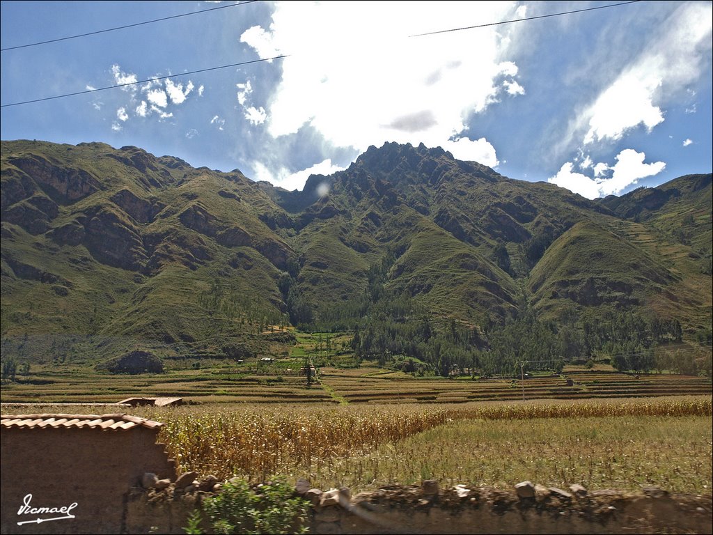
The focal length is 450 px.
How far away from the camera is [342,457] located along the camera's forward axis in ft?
38.1

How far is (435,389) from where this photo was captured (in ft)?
256

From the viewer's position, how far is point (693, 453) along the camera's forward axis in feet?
32.4

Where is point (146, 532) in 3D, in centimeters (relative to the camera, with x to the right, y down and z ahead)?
(-386, 487, 832)

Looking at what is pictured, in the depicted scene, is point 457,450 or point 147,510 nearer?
point 147,510

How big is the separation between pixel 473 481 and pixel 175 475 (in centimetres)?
581

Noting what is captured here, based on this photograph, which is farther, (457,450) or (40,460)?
(457,450)

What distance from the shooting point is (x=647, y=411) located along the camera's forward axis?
31125mm

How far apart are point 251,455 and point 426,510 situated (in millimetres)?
5207

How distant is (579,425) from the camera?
61.2ft

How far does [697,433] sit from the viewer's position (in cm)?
1350

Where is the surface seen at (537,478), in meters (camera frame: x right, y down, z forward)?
(3.29, 3.84, 8.23)

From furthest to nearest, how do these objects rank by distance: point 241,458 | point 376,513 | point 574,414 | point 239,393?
point 239,393 > point 574,414 > point 241,458 > point 376,513

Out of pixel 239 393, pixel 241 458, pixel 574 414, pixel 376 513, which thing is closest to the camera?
pixel 376 513

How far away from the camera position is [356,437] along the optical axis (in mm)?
16859

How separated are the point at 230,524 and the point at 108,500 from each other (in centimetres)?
255

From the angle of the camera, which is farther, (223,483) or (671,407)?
(671,407)

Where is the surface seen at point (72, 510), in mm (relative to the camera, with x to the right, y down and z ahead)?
(-5337, 4564, 8508)

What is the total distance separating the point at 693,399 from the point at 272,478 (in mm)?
40629

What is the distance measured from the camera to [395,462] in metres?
10.2

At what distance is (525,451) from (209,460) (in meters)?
7.88

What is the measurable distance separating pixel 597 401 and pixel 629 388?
39.2 m

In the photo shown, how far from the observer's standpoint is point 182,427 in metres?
12.4
